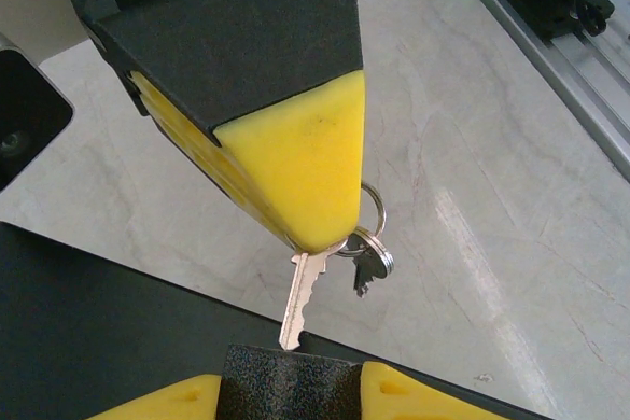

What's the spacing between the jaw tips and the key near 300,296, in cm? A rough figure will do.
2 cm
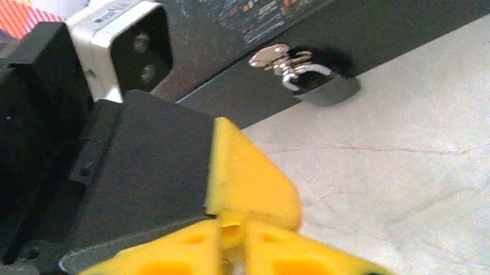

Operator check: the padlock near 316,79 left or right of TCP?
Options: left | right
right
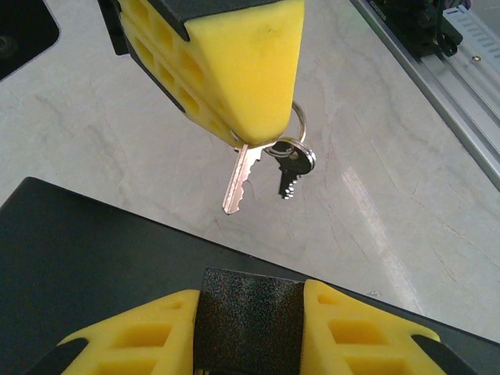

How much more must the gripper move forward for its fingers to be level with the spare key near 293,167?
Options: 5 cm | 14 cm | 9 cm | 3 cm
3 cm
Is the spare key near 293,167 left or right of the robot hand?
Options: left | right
right
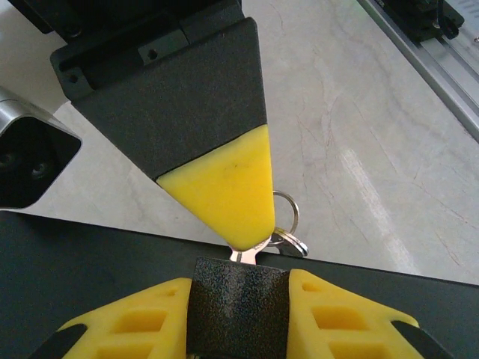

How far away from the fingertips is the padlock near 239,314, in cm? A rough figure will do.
1 cm
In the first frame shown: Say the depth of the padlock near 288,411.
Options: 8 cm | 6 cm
8 cm
